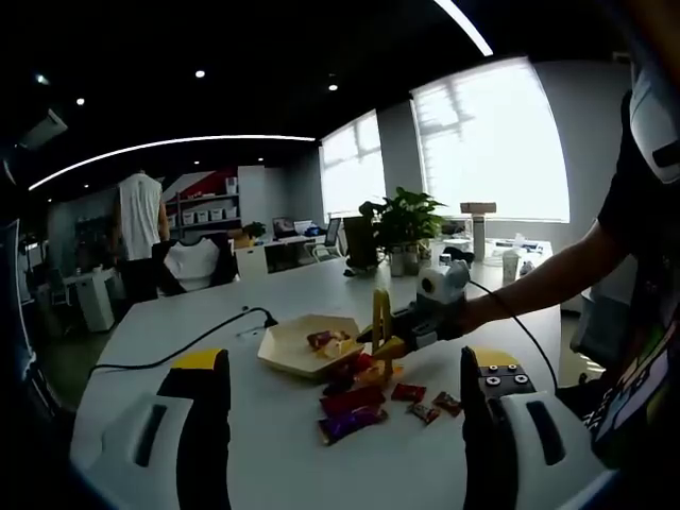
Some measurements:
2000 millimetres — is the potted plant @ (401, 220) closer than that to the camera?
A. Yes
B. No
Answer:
A
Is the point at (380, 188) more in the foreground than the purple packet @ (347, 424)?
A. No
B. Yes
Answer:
A
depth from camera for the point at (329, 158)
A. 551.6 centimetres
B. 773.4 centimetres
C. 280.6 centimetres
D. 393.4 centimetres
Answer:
D
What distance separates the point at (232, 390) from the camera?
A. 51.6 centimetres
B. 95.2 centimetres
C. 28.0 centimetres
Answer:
C
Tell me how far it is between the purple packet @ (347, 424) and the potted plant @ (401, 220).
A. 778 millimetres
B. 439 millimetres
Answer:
A
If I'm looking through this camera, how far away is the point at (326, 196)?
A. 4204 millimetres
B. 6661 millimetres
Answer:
A
